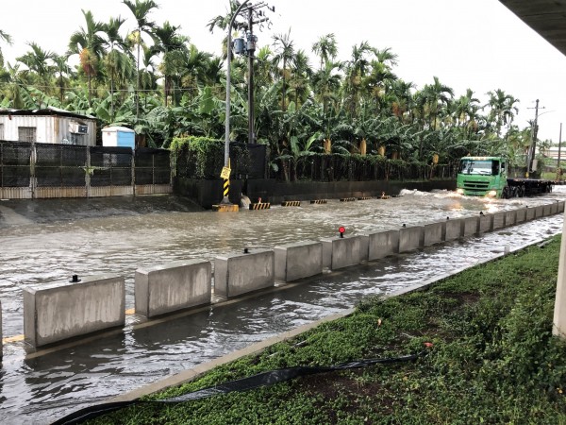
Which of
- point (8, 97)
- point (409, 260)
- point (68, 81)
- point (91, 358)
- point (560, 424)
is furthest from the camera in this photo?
point (68, 81)

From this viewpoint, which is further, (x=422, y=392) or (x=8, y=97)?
(x=8, y=97)

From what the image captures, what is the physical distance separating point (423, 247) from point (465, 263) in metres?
2.13

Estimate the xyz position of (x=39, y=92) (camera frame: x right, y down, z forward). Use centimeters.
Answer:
(-1763, -870, 3703)

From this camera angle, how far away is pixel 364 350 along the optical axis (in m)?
5.66

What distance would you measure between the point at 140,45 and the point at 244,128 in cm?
917

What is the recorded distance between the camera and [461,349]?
17.2 feet

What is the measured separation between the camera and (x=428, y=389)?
15.2 ft

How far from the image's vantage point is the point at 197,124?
29938 millimetres

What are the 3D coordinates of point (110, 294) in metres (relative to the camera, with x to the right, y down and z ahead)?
(-2.23, 1.06, 6.64)

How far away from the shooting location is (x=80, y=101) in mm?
35938

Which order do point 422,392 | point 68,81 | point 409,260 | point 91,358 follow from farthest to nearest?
point 68,81 → point 409,260 → point 91,358 → point 422,392

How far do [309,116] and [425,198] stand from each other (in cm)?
1096

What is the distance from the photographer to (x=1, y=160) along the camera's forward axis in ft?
63.3

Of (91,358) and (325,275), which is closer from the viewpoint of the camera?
(91,358)

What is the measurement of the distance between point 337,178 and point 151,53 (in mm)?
15146

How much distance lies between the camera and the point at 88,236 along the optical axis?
1498cm

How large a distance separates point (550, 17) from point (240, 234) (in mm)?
12347

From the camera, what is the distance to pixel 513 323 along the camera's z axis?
5.07m

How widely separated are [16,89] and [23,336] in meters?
28.5

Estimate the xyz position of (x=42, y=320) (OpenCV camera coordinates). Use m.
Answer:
(-2.80, 1.26, 5.96)

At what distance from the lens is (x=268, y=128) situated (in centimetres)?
3225

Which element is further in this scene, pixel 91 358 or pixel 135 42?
pixel 135 42
